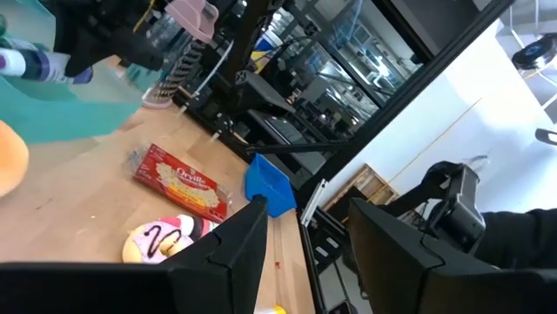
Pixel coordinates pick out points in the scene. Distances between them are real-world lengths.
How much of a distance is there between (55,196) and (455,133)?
3722mm

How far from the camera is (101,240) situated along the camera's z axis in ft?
0.921

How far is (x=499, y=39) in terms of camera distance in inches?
126.03

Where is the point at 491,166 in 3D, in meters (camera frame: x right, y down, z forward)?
(2.370, 0.069, 3.148)

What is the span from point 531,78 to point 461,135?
935 millimetres

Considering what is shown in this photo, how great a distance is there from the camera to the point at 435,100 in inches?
128.72

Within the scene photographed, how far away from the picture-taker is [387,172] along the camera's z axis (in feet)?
11.268

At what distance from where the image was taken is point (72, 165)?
32.5 cm

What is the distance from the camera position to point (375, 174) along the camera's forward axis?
345.8 centimetres

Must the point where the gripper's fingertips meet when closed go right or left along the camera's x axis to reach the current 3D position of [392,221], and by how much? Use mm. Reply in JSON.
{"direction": "right", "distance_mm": 22}

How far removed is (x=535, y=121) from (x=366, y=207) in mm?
4046

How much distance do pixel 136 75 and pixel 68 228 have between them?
0.417 meters

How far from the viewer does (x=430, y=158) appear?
10.863 feet

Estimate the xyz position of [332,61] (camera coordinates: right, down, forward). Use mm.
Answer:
(608, -1158, 3313)

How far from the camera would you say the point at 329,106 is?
3378mm

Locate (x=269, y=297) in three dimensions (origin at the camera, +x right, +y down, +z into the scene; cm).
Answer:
(-1.7, 20.2, 41.1)

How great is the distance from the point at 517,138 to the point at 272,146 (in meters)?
3.476

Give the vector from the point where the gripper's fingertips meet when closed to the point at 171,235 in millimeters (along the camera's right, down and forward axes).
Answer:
(-134, 66, 209)

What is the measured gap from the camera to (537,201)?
300.2cm

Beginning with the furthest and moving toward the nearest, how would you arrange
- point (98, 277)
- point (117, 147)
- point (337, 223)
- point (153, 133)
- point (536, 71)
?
point (536, 71), point (337, 223), point (153, 133), point (117, 147), point (98, 277)

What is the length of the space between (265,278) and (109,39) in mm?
387

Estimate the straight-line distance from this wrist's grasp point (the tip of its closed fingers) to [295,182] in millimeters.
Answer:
854

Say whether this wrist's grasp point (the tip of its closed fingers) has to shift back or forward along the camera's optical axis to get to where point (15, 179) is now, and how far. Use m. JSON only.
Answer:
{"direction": "forward", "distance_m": 0.122}

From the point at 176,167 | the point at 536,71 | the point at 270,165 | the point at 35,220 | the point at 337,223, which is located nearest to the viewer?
the point at 35,220

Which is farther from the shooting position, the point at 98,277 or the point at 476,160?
the point at 476,160

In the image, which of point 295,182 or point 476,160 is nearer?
point 295,182

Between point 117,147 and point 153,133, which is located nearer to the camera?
point 117,147
